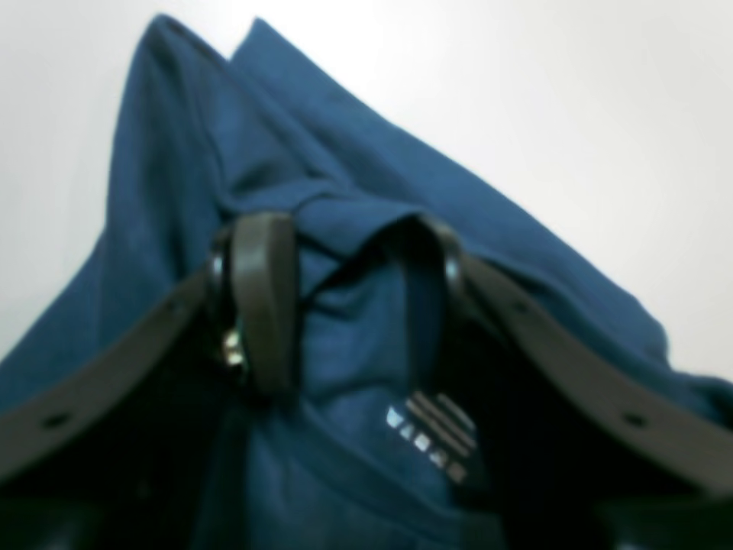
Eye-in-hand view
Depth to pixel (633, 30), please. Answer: 16.8 centimeters.
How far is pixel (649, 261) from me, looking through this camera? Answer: 18.1 centimeters.
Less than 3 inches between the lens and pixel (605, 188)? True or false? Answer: False.
